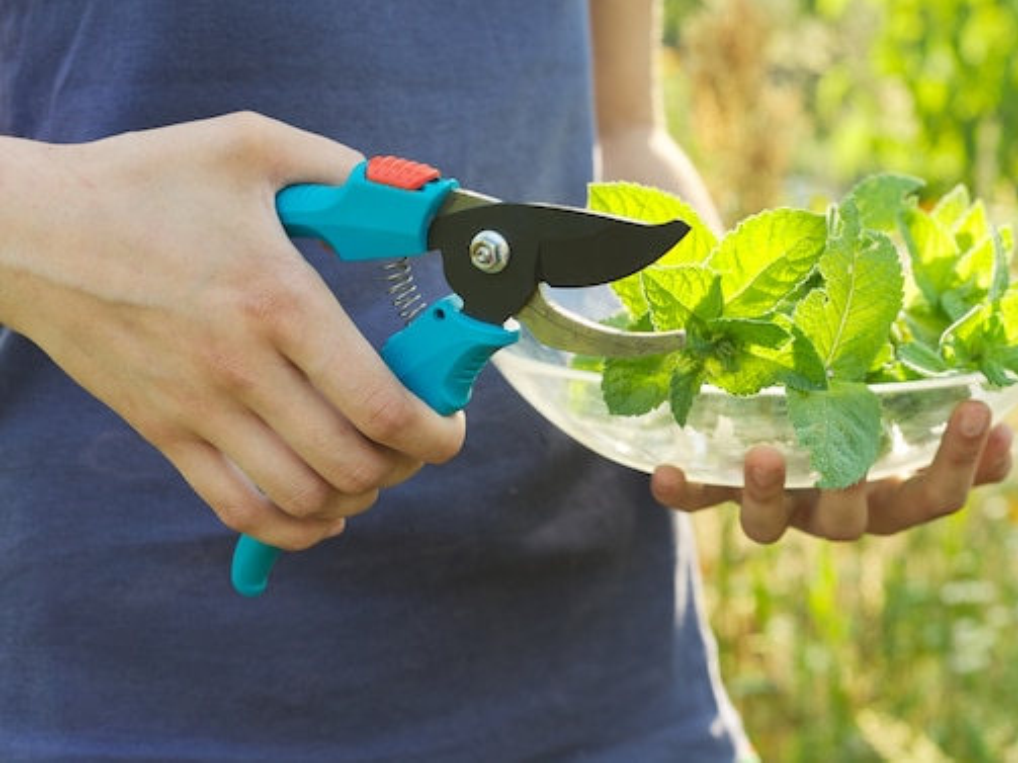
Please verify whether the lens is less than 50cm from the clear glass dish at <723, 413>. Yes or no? no
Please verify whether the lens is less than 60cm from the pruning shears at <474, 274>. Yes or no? no
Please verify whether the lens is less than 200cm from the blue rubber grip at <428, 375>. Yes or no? yes
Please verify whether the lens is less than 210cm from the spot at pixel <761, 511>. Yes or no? yes
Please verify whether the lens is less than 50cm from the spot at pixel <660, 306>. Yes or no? no
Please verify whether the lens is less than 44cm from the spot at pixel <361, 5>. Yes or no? no
